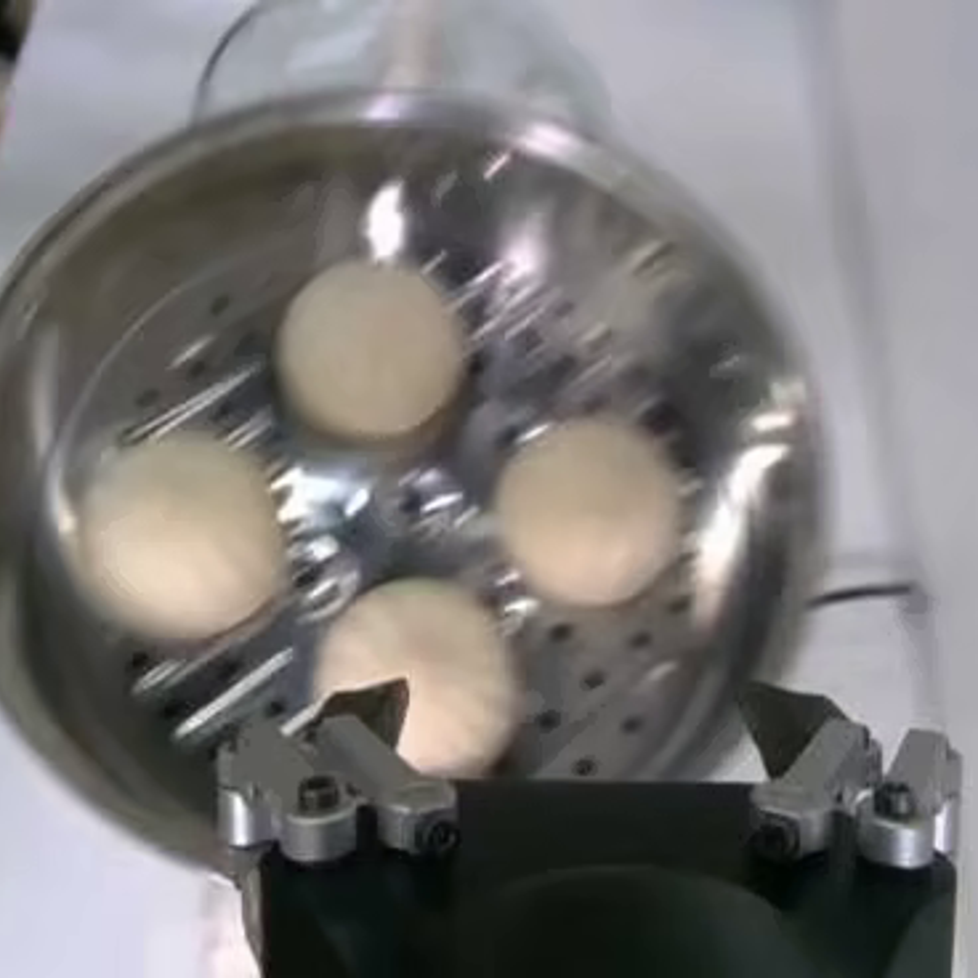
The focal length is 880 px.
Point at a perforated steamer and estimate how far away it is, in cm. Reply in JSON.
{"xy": [6, 466], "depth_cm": 30.8}
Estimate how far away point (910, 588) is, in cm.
54.6
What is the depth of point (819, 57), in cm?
71.4
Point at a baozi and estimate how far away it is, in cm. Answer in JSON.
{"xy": [373, 349], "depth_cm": 35.5}
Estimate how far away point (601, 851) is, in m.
0.150
